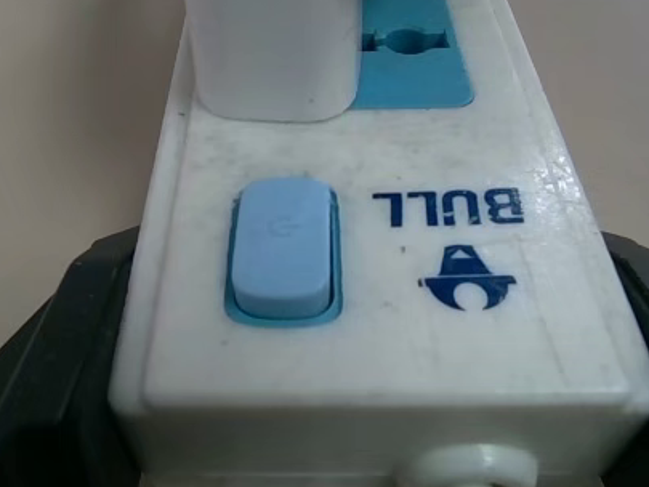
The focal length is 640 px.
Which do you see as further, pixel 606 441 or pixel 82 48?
pixel 82 48

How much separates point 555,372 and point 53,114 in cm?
10.8

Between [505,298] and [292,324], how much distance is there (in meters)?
0.024

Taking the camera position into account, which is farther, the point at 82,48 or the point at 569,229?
the point at 82,48

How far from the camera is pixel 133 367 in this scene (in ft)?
0.219

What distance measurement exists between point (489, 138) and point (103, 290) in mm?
55

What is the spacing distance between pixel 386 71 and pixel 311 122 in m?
0.016

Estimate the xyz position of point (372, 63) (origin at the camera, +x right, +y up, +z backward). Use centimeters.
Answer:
(0.7, 2.8, -9.6)

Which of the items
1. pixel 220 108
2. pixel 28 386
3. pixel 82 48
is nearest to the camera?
pixel 28 386

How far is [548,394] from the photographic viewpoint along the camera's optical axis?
2.58 inches

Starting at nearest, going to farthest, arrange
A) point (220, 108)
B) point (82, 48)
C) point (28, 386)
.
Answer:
1. point (28, 386)
2. point (220, 108)
3. point (82, 48)

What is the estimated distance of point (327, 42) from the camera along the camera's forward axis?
80 millimetres

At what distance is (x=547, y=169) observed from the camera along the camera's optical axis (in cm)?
8.5

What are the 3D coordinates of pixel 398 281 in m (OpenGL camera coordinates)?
(0.008, -0.004, -0.074)

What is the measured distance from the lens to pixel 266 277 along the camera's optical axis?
69 mm

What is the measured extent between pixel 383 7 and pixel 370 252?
5.0 cm

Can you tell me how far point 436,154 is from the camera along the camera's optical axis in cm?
8.6

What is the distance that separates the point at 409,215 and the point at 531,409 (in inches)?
1.04

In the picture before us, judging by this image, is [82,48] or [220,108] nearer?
[220,108]

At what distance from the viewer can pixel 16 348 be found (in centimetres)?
6.7

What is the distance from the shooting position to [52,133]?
0.407 ft

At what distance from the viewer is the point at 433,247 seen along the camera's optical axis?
76 mm

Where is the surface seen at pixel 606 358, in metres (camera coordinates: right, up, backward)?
(0.029, -0.012, -0.068)
